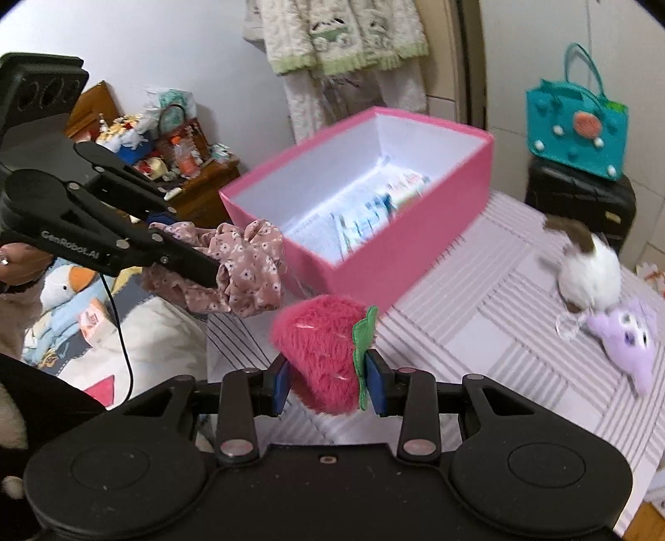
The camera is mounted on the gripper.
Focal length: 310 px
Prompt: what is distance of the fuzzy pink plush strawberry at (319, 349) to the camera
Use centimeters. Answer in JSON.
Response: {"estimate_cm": 13.1}

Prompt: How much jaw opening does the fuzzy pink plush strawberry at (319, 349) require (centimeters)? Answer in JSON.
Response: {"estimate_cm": 4.1}

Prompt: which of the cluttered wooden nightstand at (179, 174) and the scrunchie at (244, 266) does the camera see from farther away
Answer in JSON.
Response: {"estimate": "cluttered wooden nightstand"}

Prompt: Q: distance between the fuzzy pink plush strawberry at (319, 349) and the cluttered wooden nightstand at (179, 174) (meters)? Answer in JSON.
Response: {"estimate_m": 1.176}

